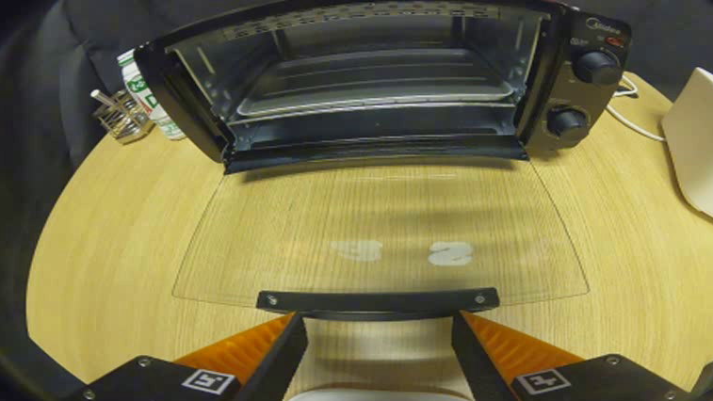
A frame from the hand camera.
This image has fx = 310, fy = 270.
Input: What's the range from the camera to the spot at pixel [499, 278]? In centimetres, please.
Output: About 19.4 cm
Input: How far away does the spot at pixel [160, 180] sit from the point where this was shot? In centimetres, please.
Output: About 33.3 cm
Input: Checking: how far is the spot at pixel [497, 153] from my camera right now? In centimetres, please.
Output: About 23.7 cm
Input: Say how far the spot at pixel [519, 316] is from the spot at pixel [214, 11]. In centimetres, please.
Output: About 31.2 cm
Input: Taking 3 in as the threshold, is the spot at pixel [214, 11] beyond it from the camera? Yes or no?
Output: Yes
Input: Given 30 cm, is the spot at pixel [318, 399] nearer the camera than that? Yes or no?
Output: Yes
